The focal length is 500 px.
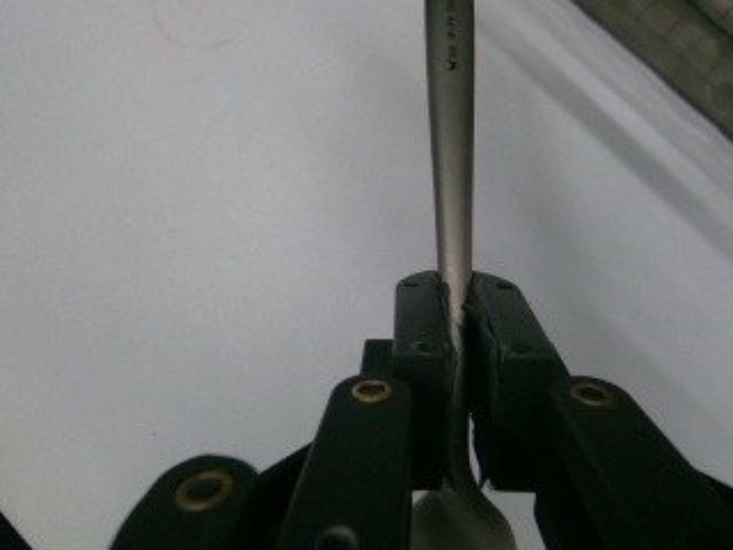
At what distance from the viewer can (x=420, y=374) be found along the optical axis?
7.4 cm

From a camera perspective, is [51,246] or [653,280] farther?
[51,246]

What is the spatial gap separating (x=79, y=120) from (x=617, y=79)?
19.3 cm

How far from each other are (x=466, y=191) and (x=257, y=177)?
0.354 ft

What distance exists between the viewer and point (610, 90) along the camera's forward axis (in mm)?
166

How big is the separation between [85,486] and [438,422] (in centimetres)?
14.7

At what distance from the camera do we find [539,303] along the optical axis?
6.26 inches

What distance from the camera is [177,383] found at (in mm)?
170

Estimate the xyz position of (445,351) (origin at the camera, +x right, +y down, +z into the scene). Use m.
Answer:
(0.012, 0.011, 0.074)

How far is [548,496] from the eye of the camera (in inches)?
2.68

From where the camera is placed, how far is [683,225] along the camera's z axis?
0.515 feet

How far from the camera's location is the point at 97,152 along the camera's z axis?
0.185m

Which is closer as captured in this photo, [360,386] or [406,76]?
[360,386]

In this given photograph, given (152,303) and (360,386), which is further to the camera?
(152,303)

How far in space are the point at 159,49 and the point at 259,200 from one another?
2.78 inches

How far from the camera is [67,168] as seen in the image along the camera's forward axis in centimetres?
18.6

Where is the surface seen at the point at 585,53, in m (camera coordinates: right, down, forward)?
(0.077, -0.078, 0.169)

